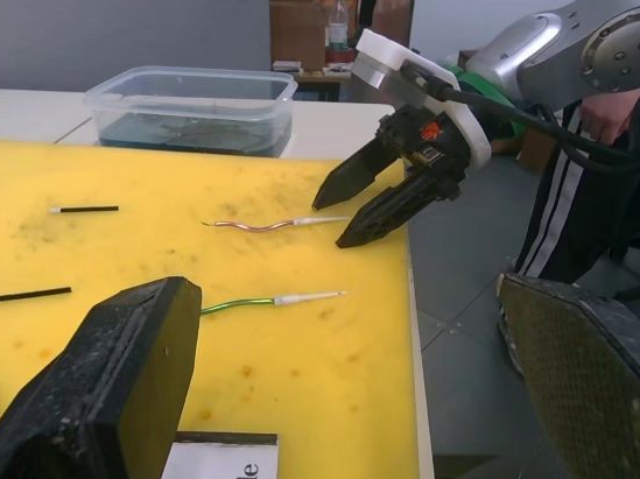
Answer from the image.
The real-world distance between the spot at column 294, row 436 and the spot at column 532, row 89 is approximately 26 centimeters.
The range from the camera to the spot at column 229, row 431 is 20 centimeters.
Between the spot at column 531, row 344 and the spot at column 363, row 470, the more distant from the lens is the spot at column 363, row 470.
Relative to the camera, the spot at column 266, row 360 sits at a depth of 23 centimeters.
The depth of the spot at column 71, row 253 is 30 centimeters.
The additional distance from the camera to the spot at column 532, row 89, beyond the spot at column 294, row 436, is 11 centimeters.
